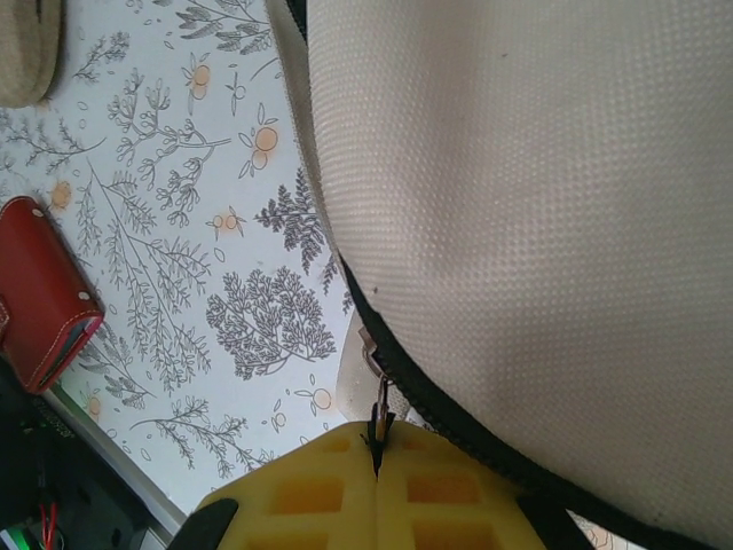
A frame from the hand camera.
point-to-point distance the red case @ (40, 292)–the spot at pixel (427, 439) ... 27 centimetres.
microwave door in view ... No.
